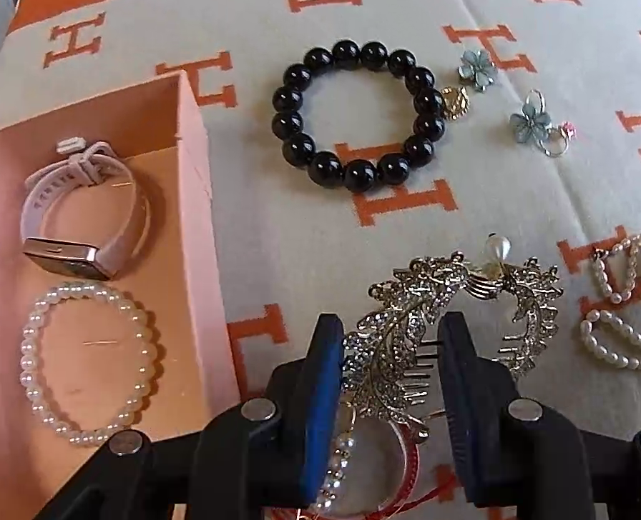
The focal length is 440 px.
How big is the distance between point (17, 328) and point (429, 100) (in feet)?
0.76

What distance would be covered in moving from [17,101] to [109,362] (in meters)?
0.19

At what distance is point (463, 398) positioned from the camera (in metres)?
0.08

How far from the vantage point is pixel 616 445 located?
0.06 m

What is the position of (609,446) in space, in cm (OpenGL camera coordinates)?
(5.0, -3.6, -6.2)

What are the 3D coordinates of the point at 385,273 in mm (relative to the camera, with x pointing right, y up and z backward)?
(27, -6, -184)

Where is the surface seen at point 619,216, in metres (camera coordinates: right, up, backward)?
(0.153, 0.020, -0.189)

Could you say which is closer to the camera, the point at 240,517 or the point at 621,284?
the point at 240,517

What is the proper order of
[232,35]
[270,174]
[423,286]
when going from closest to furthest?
[423,286], [270,174], [232,35]

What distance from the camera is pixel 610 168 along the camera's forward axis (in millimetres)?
199

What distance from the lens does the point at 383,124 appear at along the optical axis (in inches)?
8.24

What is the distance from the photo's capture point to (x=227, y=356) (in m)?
0.16

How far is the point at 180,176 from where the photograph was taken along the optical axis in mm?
147

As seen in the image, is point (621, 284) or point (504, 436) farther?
point (621, 284)

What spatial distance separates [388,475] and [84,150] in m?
0.20

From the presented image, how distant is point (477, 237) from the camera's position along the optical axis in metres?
0.19

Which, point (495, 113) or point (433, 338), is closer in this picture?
point (433, 338)

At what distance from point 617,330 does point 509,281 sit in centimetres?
9.7

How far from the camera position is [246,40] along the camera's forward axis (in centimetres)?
23.2

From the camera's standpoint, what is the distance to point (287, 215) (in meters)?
0.19

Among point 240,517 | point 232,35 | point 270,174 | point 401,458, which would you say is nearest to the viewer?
point 240,517

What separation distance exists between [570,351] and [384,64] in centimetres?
17.3

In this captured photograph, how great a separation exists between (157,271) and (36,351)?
74 millimetres
